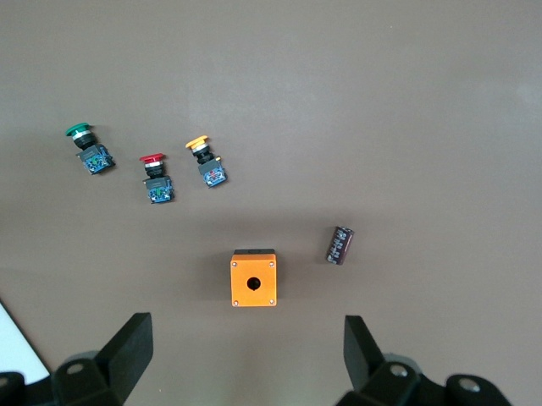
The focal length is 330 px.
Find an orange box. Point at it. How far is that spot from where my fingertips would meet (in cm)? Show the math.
Where the fingertips would meet: at (251, 323), depth ≈ 16.4 cm
Orange box: at (252, 266), depth ≈ 51.9 cm
Ahead = object depth - fingertip depth = 51.9 - 16.4 = 35.5 cm
Right of the fingertips ≈ -2.1 cm
Down from the fingertips ≈ 3.9 cm
Distance = sqrt(ahead^2 + right^2 + down^2) = sqrt(35.5^2 + (-2.1)^2 + 3.9^2) = 35.8 cm
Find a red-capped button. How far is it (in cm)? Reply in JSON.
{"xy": [157, 156], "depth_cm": 52.3}
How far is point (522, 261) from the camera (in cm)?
59.1
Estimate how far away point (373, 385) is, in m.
0.100
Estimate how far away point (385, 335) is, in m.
0.608
